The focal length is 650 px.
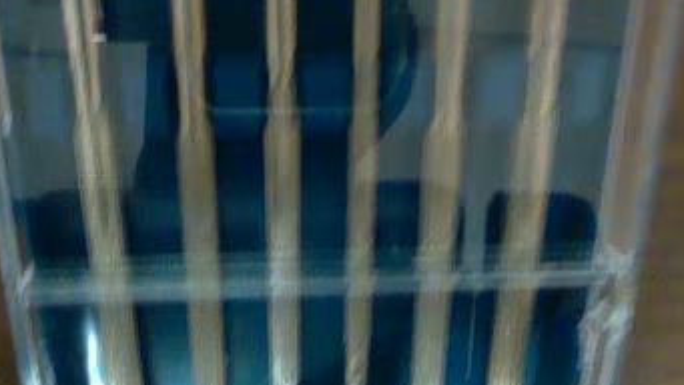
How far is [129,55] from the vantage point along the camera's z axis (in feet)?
0.247

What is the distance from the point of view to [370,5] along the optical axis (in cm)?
7.9

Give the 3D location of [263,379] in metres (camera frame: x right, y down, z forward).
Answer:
(-0.010, 0.025, 0.084)

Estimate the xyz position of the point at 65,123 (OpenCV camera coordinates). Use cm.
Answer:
(-3.3, -0.8, 7.6)

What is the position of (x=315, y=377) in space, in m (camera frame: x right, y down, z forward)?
(-0.004, 0.025, 0.085)

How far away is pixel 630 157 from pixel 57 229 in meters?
0.075

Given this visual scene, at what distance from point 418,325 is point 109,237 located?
4.1 cm

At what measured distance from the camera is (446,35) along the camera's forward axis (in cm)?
8.1

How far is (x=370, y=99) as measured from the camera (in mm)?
81

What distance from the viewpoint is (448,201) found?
0.277ft

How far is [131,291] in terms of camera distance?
0.261 ft

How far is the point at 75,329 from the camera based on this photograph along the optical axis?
8.0 centimetres

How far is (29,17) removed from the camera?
7.4cm

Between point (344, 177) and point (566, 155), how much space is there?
0.096 ft

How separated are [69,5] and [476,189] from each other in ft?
0.177

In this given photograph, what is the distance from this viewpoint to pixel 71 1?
7.4 cm

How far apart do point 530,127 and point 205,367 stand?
0.052 meters

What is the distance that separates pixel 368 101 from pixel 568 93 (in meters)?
0.026
